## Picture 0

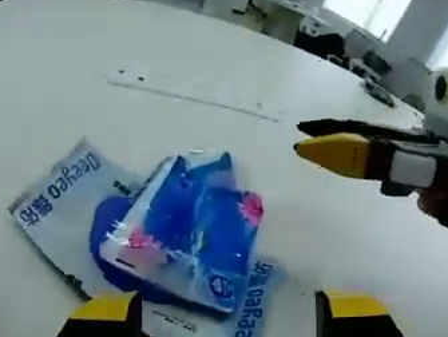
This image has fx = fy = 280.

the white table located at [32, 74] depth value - 33.1 centimeters
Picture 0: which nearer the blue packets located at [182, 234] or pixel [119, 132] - the blue packets located at [182, 234]
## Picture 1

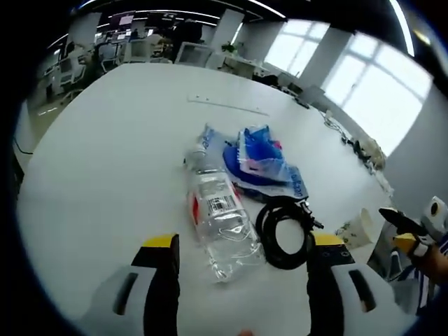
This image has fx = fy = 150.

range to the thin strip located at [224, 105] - 43.2 centimeters
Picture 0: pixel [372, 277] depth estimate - 28.0 centimeters
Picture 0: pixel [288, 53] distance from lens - 86.2 centimeters
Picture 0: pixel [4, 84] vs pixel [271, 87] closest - pixel [4, 84]
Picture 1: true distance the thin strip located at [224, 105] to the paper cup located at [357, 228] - 46.5 centimeters
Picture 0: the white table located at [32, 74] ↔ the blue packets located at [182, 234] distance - 34.0 centimeters
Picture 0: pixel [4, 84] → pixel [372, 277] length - 53.5 centimeters
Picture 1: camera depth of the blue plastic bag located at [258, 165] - 23.5 centimeters
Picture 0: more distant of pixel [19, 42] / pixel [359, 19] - pixel [359, 19]
